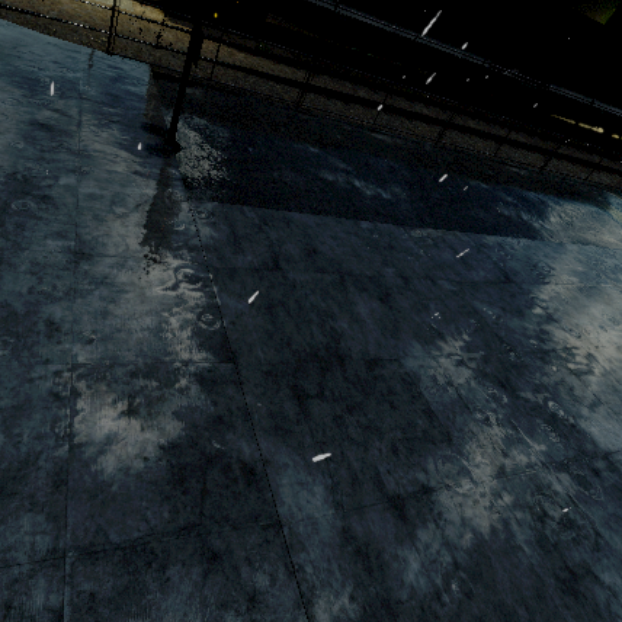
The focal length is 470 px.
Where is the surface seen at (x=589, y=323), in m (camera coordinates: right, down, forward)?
(3.91, 0.13, 7.12)

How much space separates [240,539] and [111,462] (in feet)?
2.98

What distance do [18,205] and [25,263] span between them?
0.86 m

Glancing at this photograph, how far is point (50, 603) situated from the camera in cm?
229

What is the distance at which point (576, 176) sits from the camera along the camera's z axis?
15.0m

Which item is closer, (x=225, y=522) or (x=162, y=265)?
(x=225, y=522)

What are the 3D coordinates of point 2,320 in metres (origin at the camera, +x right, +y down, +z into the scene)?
(-2.26, 0.07, 3.21)

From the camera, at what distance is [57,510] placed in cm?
256

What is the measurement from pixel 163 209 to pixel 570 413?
4.83 metres

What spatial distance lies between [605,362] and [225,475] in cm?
538

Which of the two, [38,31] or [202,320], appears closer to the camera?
[202,320]

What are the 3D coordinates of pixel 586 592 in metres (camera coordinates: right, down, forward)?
(1.89, 1.93, 3.70)

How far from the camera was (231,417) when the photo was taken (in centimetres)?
347

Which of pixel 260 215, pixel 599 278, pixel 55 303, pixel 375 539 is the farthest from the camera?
pixel 599 278

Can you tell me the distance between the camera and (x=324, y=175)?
8.33 metres

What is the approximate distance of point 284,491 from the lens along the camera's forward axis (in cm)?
323

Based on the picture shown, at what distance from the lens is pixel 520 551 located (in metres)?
3.71

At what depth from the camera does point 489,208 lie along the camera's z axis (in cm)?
1054

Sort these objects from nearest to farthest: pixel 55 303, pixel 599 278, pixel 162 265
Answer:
pixel 55 303, pixel 162 265, pixel 599 278

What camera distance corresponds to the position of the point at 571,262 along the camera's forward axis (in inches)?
347

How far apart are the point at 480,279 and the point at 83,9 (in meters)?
9.93

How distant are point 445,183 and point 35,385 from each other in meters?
9.34

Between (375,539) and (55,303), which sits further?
(55,303)
